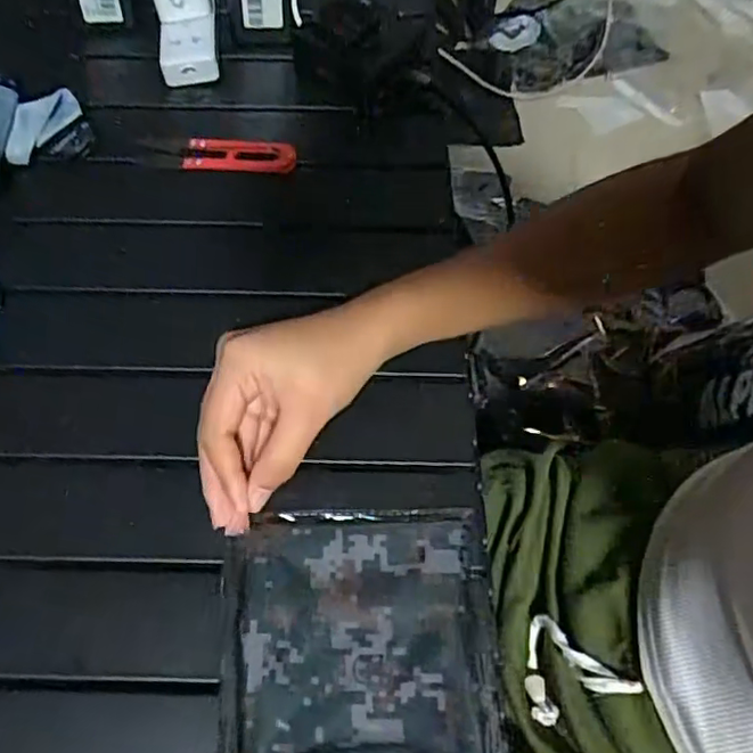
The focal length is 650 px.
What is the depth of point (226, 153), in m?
0.46
